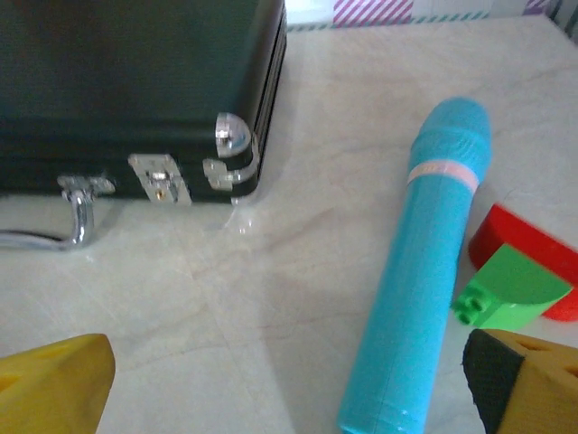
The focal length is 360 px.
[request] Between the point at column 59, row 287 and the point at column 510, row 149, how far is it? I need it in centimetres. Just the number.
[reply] 30.7
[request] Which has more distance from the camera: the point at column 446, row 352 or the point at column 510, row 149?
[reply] point at column 510, row 149
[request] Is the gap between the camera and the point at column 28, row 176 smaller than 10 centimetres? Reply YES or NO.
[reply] NO
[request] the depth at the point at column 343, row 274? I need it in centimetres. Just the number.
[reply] 19.8
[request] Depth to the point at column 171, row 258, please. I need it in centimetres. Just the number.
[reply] 21.2
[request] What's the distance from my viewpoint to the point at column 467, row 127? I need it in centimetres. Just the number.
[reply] 20.1
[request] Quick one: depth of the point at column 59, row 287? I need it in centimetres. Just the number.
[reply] 20.4
